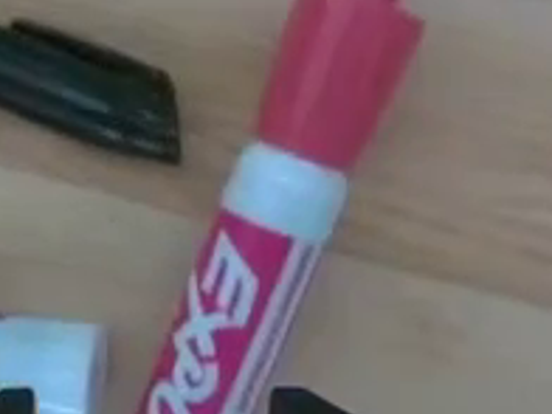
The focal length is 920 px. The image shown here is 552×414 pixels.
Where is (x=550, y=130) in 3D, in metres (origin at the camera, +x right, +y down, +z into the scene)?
(0.039, -0.011, 0.147)

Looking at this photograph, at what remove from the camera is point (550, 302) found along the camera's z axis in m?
0.151

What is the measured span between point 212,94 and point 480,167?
1.63 inches

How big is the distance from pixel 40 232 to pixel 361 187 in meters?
0.052

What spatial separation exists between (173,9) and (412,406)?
0.073 meters

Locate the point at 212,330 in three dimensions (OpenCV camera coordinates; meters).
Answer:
(-0.010, 0.018, 0.134)

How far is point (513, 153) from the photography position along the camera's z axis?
14.8 centimetres

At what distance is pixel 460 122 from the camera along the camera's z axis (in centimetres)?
14.7

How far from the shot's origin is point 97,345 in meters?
0.140

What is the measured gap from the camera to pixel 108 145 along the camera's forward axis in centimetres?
13.9

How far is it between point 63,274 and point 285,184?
0.042 meters

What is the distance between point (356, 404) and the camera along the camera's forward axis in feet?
0.501

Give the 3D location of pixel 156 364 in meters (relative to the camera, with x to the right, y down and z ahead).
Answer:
(-0.019, 0.024, 0.140)

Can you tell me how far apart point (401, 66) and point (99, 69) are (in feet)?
0.142

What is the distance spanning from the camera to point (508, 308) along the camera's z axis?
151 millimetres

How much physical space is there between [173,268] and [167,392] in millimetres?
22

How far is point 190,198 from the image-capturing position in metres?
0.148

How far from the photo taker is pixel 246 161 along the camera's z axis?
135 millimetres
